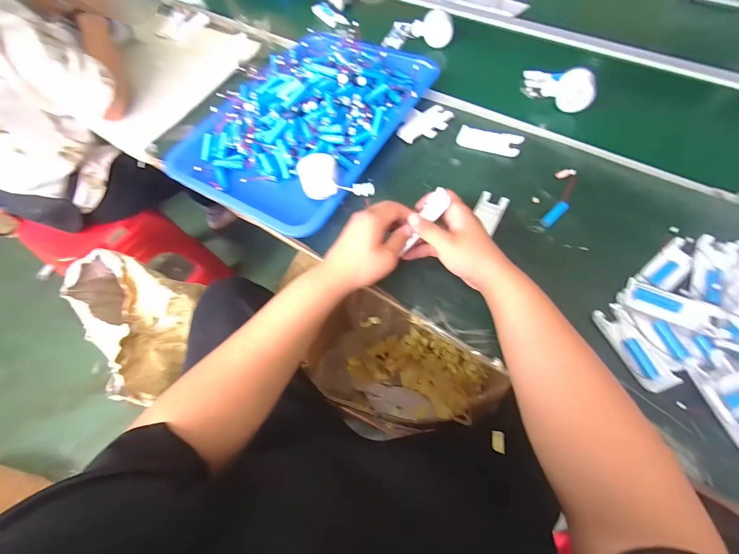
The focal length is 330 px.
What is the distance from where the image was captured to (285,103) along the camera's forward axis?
21.61 inches

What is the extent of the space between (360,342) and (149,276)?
51.9 centimetres

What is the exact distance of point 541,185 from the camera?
0.541m

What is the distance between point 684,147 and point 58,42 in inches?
62.53

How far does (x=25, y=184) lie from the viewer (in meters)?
0.696

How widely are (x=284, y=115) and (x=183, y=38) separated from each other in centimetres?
50.7

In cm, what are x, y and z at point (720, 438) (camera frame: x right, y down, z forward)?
(38.2, 17.6, 35.5)

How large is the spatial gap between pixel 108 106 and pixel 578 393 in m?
0.901

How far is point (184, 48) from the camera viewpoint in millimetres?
796

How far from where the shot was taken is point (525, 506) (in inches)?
18.24

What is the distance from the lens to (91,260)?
746 millimetres

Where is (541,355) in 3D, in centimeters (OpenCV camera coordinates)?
(18.2, 8.4, 34.4)

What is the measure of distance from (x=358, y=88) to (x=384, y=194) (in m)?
0.205

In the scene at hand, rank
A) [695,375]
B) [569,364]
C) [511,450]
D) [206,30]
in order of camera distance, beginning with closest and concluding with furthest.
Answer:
[569,364] → [695,375] → [511,450] → [206,30]

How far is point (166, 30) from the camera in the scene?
81.7 centimetres

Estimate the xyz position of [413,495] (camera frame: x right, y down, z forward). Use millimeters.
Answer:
(73, 359, 535)

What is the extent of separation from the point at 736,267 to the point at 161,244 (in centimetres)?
124.7

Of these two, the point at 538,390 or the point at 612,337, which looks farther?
the point at 612,337

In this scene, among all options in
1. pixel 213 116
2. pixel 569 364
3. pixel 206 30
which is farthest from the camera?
pixel 206 30

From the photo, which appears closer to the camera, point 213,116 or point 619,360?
point 619,360

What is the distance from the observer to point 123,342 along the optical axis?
2.188 feet

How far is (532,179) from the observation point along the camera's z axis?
543 millimetres

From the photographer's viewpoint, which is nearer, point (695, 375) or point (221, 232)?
point (695, 375)
